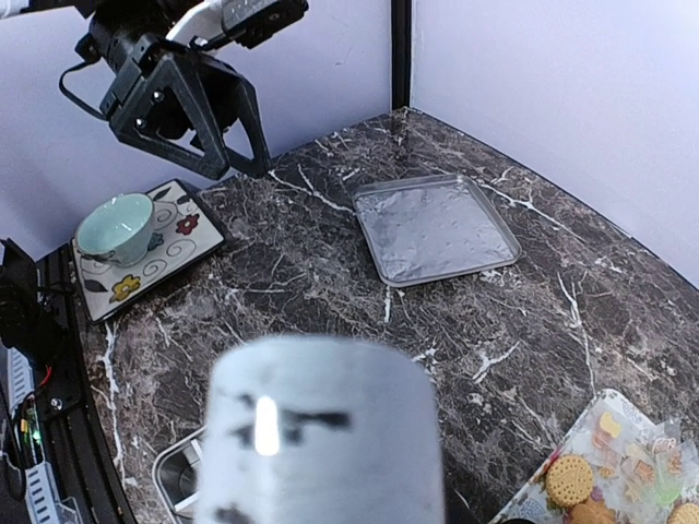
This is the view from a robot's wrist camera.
Q1. Need to align with the brown cookie near column 569, row 477: what's my horizontal and vertical correction? Use cm. Digits only. Count right and up as positive.
A1. 19.8, -18.6

Q2. hmm, the flower-patterned tray near column 186, row 237... left of my hand or right?
A2. left

Q3. How far is it, along the gripper's heading, from the fingertips to the flower-patterned tray near column 186, row 237? Use cm. Digits only.
A3. 38.6

Q4. In gripper-forward terms, how far away is the brown cookie near column 569, row 477 from the tips? Use cm. Digits only.
A4. 7.9

